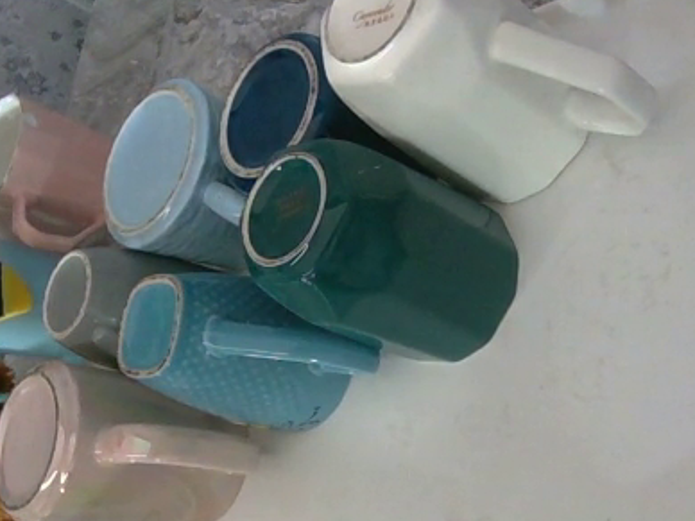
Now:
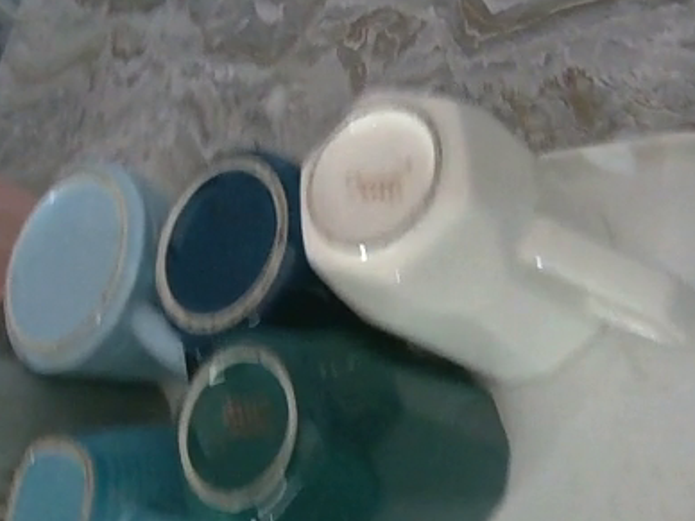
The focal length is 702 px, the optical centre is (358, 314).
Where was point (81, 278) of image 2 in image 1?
[163, 167]
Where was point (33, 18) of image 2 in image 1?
[105, 8]
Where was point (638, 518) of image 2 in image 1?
[622, 282]
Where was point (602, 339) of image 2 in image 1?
[586, 148]
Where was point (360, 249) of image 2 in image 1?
[364, 61]
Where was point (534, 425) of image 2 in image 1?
[536, 231]
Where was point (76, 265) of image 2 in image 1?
[158, 159]
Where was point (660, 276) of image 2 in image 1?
[606, 59]
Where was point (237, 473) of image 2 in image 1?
[286, 241]
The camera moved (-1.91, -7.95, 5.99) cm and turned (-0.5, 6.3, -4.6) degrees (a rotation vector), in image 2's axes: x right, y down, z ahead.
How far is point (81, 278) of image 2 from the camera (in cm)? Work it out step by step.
In image 1: (163, 167)
Lens distortion: small
Without the rotation = (163, 167) rotated by (0.5, -6.3, 4.6) degrees = (90, 136)
Shift in y = 136 − 278 = -142 px
Pixels from centre = 136 − 314 = -178 px
Depth = (focal length × move down − pixels from centre × move ahead) / shift = (702 × (-7.95) − (-178) × 5.99) / (-142) = (-5580.9 − (-1066.22)) / (-142) = -4514.68 / (-142) = 31.8 cm
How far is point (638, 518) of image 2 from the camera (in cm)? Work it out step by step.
In image 1: (622, 282)
Lens distortion: small
Without the rotation = (622, 282) rotated by (0.5, -6.3, 4.6) degrees = (539, 295)
Shift in y = 295 − 518 = -223 px
Pixels from centre = 295 − 314 = -19 px
Depth = (focal length × move down − pixels from centre × move ahead) / shift = (702 × (-7.95) − (-19) × 5.99) / (-223) = (-5580.9 − (-113.81)) / (-223) = -5467.09 / (-223) = 24.5 cm
